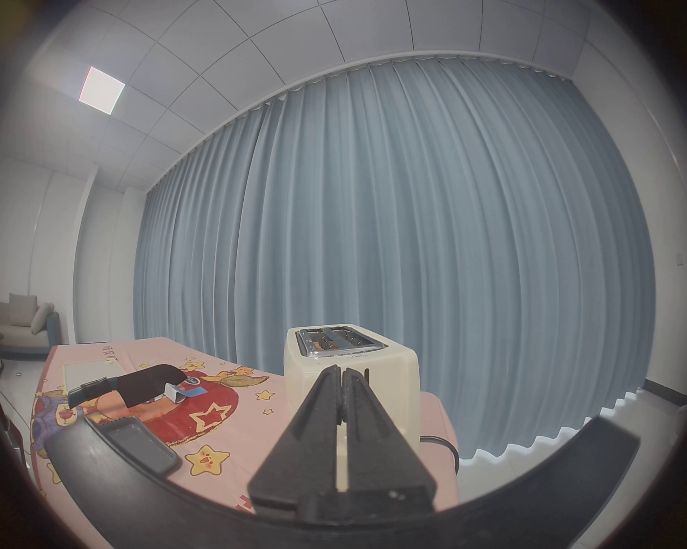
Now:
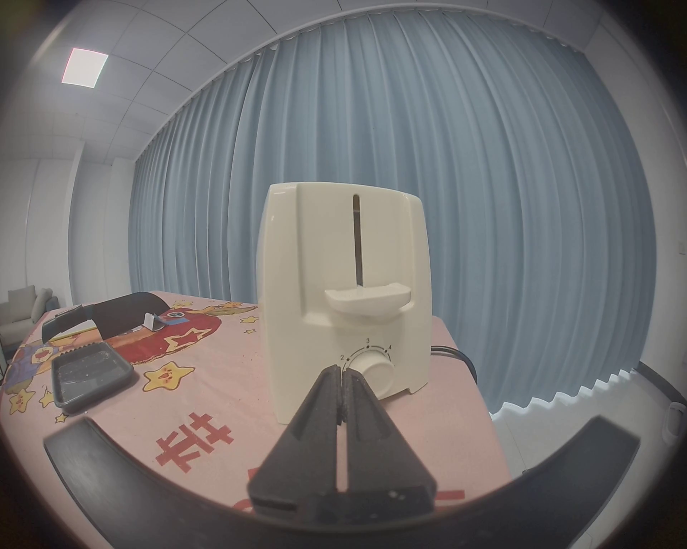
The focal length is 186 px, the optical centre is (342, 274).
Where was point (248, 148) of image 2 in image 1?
[257, 200]
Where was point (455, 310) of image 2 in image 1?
[456, 364]
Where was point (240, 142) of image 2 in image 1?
[249, 193]
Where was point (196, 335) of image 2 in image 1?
[219, 413]
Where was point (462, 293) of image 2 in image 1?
[462, 347]
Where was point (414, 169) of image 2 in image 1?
[414, 229]
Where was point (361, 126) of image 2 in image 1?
[364, 186]
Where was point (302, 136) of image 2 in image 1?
[308, 193]
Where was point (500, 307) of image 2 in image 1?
[500, 358]
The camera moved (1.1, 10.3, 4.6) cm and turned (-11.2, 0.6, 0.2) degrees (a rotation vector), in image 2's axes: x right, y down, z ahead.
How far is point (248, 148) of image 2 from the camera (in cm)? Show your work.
Match in image 1: (257, 200)
Lens distortion: too large to triangulate
Depth ≈ 101.3 cm
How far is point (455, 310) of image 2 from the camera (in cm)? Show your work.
Match in image 1: (456, 364)
Lens distortion: too large to triangulate
Depth ≈ 77.0 cm
